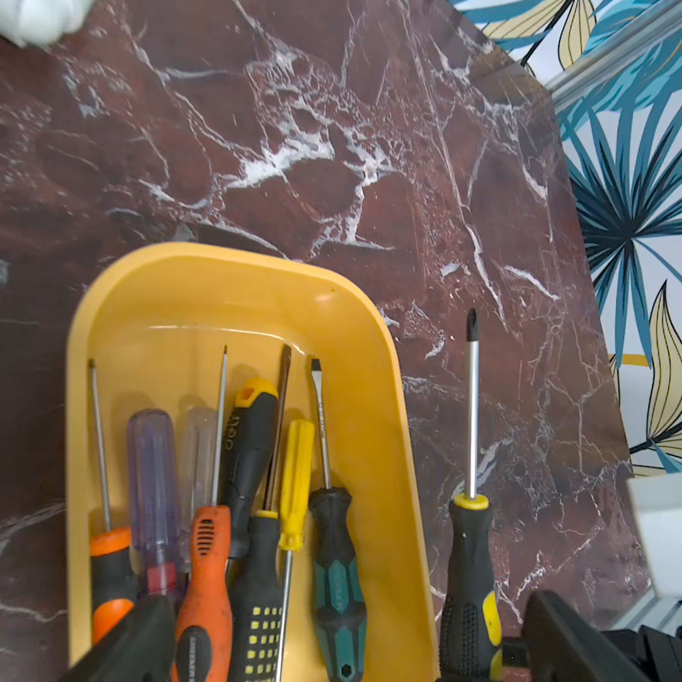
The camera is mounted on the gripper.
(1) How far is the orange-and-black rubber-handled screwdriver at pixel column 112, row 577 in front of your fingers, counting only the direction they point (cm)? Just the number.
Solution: 6.3
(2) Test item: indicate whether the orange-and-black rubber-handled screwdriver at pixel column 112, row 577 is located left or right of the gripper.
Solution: left
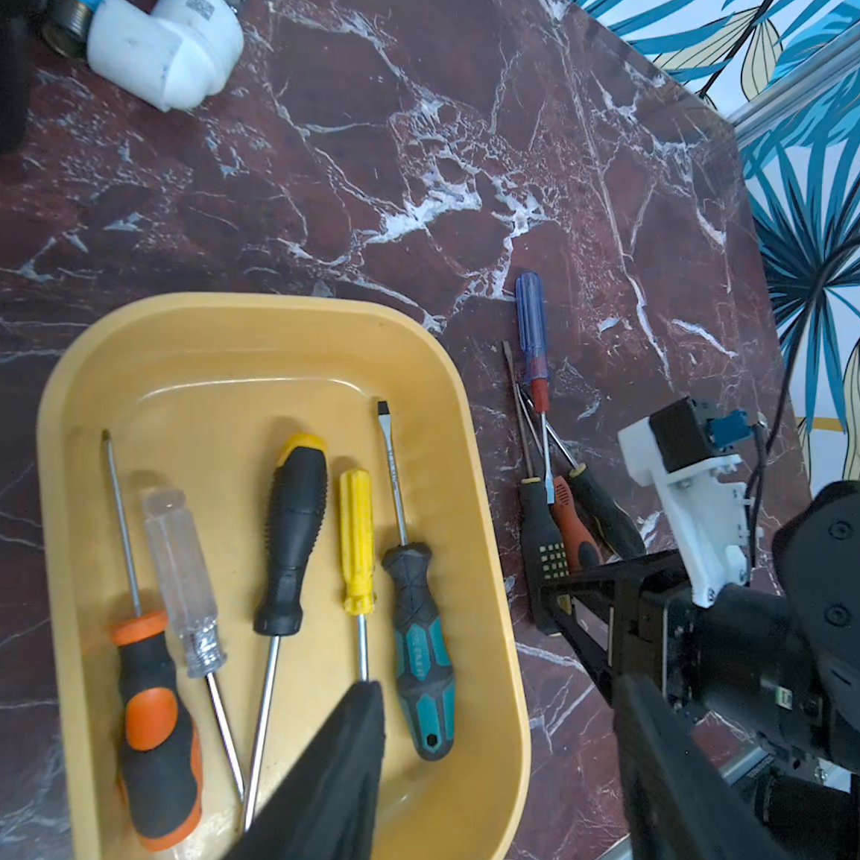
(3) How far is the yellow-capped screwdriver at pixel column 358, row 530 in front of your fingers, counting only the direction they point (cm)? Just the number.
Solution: 14.2
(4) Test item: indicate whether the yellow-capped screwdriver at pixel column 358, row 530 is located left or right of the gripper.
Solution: left
